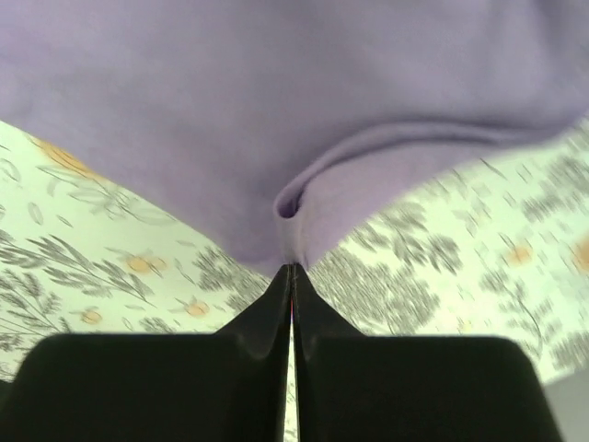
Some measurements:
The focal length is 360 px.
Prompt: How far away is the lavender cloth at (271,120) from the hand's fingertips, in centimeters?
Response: 6.5 cm.

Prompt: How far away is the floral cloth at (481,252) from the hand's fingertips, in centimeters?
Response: 12.1 cm.

